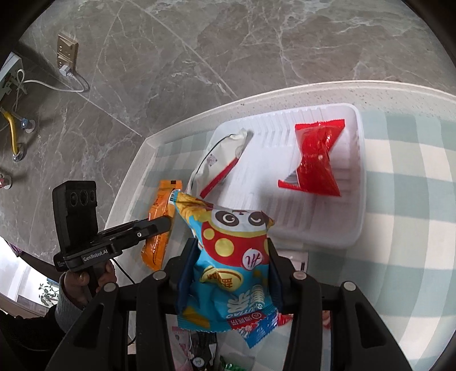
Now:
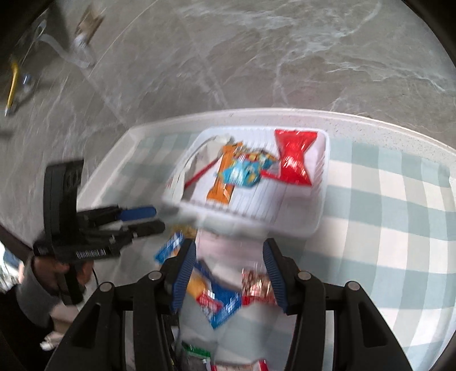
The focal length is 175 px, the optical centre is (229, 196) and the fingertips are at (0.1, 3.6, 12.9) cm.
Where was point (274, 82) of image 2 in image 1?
[279, 57]
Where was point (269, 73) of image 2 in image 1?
[271, 48]
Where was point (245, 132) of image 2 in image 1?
[263, 120]
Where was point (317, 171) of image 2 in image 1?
[352, 155]
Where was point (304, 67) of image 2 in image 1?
[309, 32]
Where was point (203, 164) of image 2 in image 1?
[220, 166]
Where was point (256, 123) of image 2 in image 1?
[272, 108]
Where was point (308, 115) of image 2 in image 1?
[329, 88]
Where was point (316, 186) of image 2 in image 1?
[354, 177]
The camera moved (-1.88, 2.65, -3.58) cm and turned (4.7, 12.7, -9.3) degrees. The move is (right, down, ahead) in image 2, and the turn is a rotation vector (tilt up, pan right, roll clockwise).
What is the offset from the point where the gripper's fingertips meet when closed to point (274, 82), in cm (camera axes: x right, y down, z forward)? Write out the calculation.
In image 1: (279, 57)
Lens distortion: too large to triangulate
Depth by eye ≈ 24.2 cm
Right of the camera ≈ 7.7 cm
Down from the camera ≈ -19.4 cm
From the fingertips = (right, down, depth) - fingertips = (7.7, -19.4, 24.2) - (0.1, 3.6, 12.9) = (7.6, -23.0, 11.3) cm
Between the fingers? no
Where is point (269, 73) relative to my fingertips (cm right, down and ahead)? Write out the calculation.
In image 1: (271, 48)
Lens distortion: too large to triangulate
Depth by eye ≈ 23.1 cm
Right of the camera ≈ 6.8 cm
Down from the camera ≈ -20.4 cm
From the fingertips = (right, down, depth) - fingertips = (6.8, -20.4, 23.1) - (0.1, 3.6, 12.9) = (6.7, -24.0, 10.2) cm
Between the fingers? no
